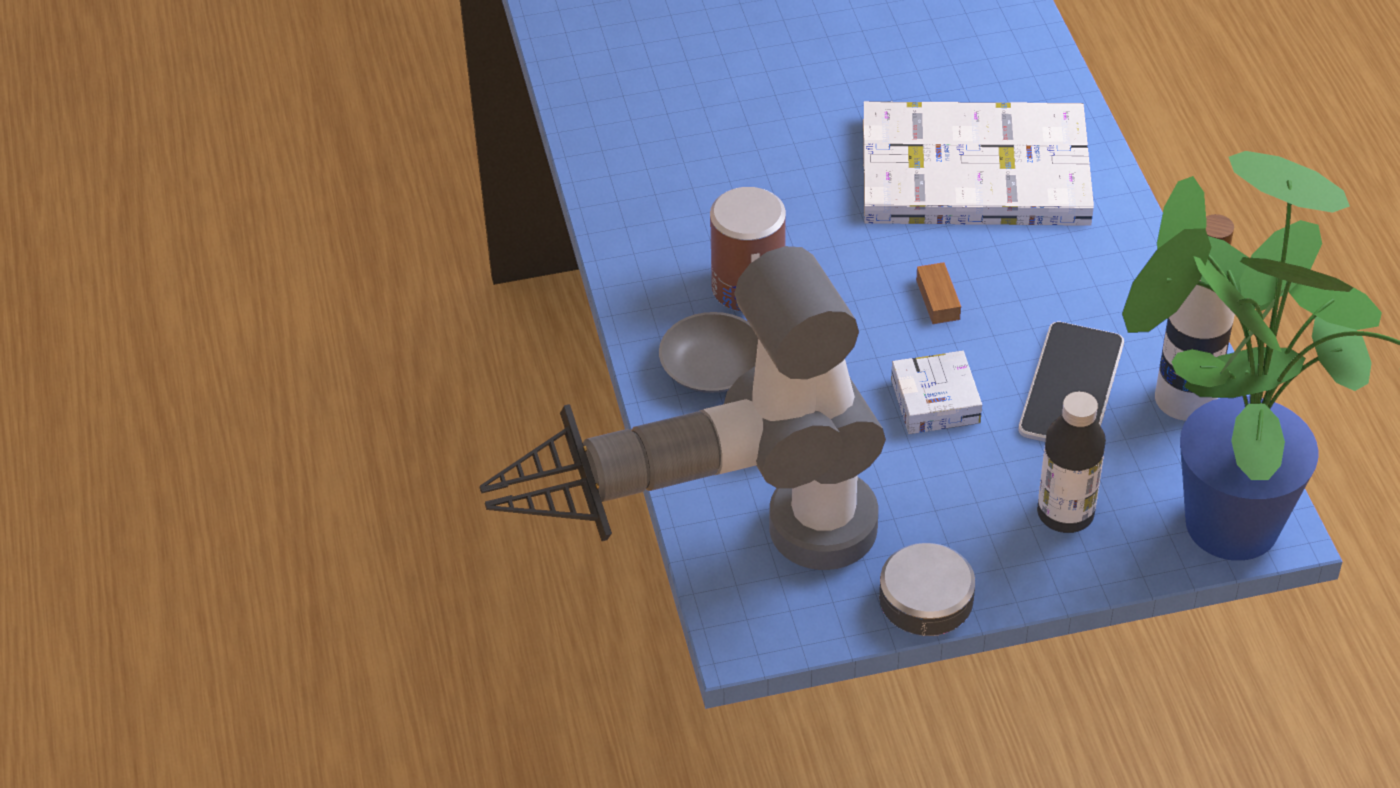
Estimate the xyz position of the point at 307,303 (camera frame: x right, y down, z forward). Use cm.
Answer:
(-58.4, -13.5, 379.2)

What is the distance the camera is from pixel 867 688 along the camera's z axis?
3.305 metres

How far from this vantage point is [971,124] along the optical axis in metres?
2.692

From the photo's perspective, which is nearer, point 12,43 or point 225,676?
point 225,676

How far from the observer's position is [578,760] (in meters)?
3.239

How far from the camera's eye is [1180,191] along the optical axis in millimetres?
2194

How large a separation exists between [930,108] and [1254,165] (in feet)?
2.110

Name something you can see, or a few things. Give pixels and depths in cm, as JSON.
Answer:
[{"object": "can", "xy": [742, 236], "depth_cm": 246.9}]

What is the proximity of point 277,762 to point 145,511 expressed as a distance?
47.6cm

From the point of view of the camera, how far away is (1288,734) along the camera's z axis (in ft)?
10.644

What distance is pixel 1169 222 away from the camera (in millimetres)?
2185

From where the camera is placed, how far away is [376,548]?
3477 mm

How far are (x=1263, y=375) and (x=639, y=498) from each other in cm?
145.5

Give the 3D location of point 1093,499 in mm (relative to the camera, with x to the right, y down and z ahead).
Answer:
(360, 97, 2331)

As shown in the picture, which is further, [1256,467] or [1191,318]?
[1191,318]

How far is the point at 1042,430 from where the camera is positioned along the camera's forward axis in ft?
7.961

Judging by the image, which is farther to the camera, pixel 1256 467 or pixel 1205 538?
pixel 1205 538

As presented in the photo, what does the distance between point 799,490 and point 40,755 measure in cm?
139.6
